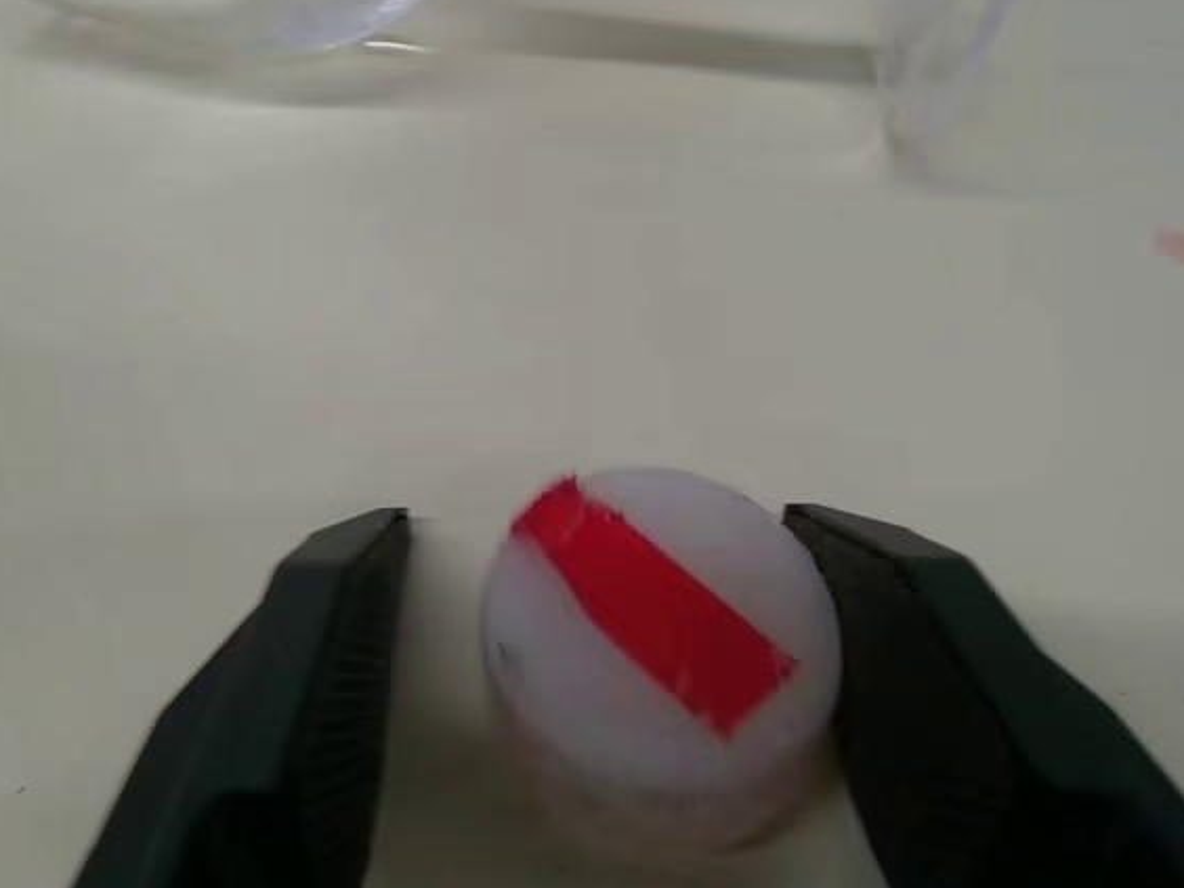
<question>Give an estimate of the overall length of the red label strip at (666, 620). Report lengths in millimeters. Just the number.</question>
<answer>29</answer>
